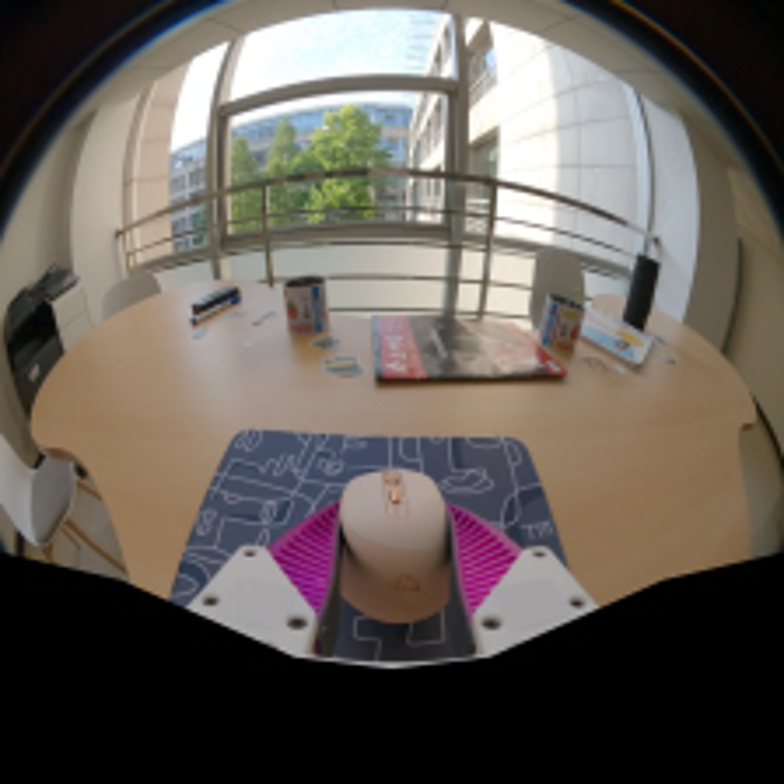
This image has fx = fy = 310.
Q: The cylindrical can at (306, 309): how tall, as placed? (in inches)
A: 3.3
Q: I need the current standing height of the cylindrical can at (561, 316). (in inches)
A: 3.3
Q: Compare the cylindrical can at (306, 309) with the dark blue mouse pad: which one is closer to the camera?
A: dark blue mouse pad
